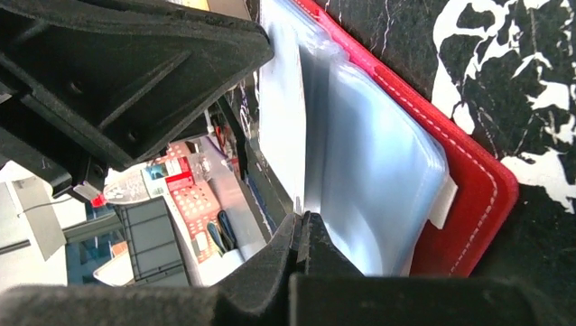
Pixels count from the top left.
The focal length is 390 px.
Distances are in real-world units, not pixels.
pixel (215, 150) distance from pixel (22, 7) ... 46 cm
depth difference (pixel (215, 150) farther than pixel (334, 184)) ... 43 cm
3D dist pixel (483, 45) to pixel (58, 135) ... 16 cm
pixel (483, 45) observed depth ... 8 cm
